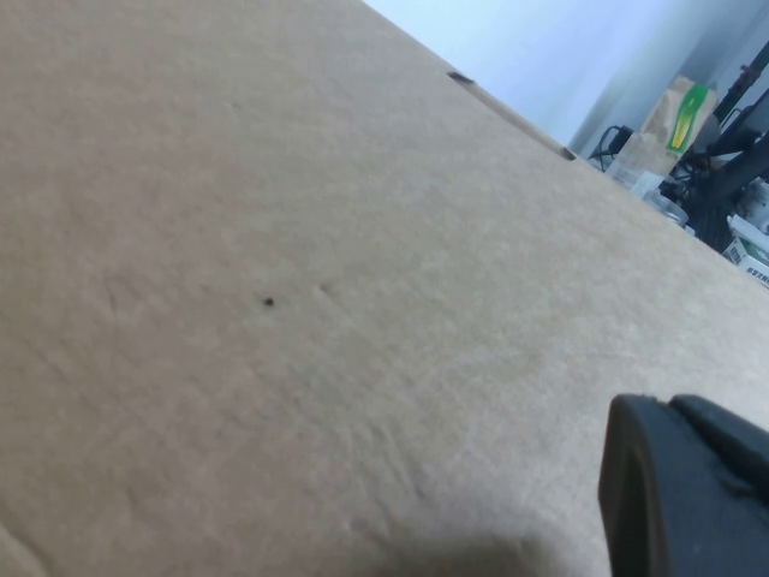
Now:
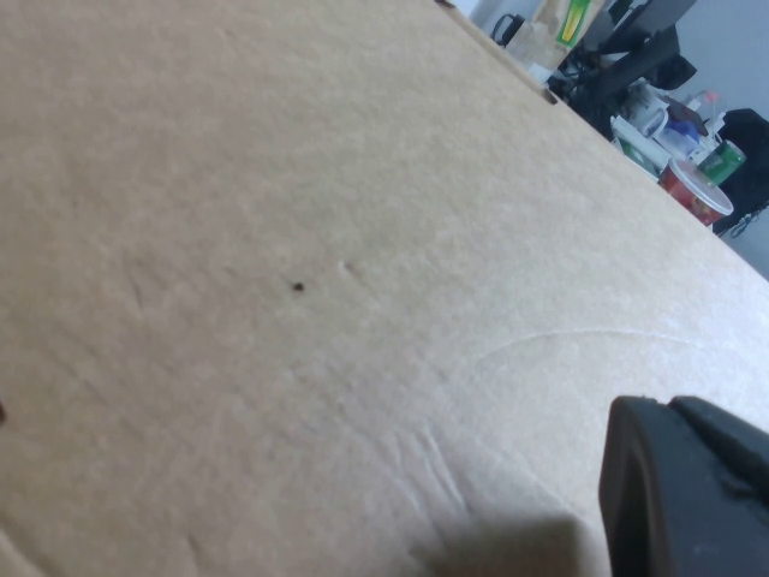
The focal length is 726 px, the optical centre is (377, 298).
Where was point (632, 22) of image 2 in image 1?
[741, 123]
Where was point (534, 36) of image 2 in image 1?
[643, 146]
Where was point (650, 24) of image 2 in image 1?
[759, 124]
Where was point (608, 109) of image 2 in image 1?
[724, 210]
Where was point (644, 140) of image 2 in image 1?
[764, 237]
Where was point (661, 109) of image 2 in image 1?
out of view
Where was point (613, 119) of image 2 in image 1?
[730, 218]
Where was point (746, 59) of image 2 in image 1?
out of view
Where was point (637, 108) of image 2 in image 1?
[754, 206]
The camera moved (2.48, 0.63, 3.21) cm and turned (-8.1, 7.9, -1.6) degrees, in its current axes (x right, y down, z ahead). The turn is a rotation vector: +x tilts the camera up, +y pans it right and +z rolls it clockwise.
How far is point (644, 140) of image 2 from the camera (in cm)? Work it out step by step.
Same point in image 1: (764, 237)
Lens distortion: small
Corrected for the turn = (764, 237) rotated by (8.1, -7.9, 1.6) degrees = (653, 148)
Disparity in x = 653 − 644 = 9 px, too small to triangulate
Depth ≈ 130.2 cm
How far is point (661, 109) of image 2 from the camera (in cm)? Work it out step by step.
Same point in image 1: out of view, so can't triangulate
Depth ≈ 127.7 cm
